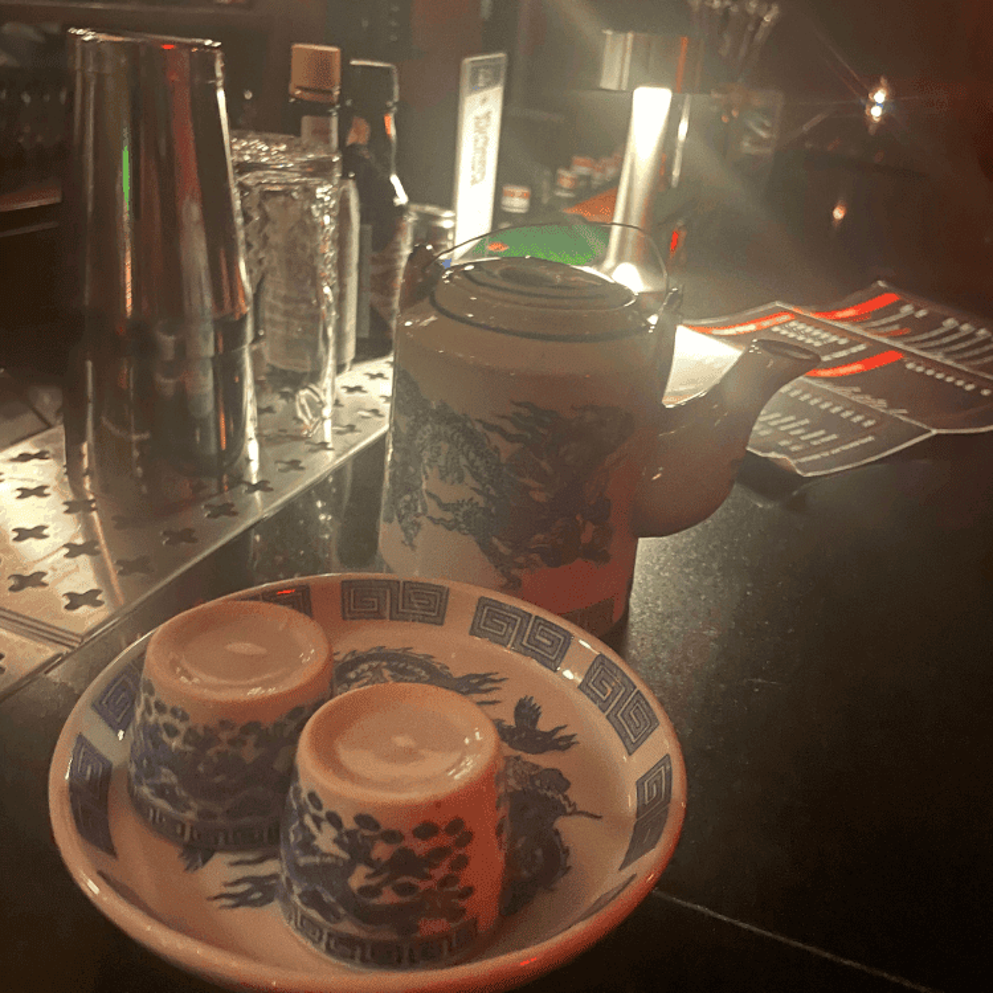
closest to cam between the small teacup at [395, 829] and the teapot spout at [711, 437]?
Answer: Going with the small teacup.
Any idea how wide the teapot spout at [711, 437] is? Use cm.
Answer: About 4.0 cm across.
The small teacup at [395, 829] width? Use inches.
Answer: Roughly 2.6 in.
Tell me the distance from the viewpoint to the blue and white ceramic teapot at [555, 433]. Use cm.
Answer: 54.0 cm, roughly.
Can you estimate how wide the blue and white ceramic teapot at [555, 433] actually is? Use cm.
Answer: Somewhere near 17.3 cm.
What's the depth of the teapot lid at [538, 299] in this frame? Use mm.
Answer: The teapot lid at [538, 299] sits about 550 mm away.
